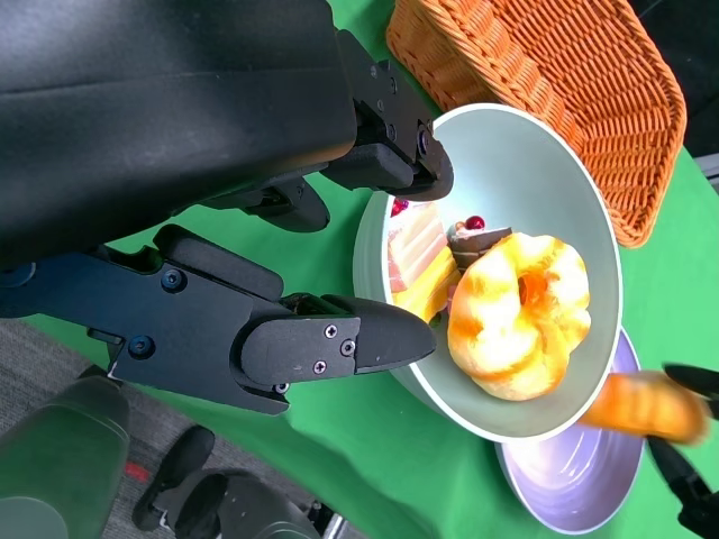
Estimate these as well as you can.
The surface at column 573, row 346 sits 11 inches from the camera.
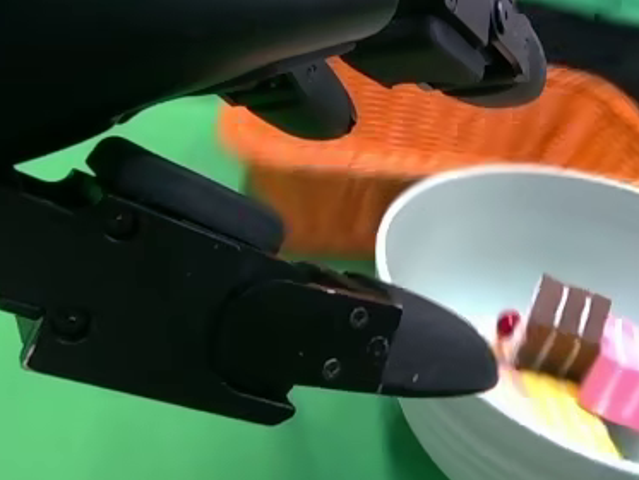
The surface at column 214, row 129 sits 21 inches from the camera.
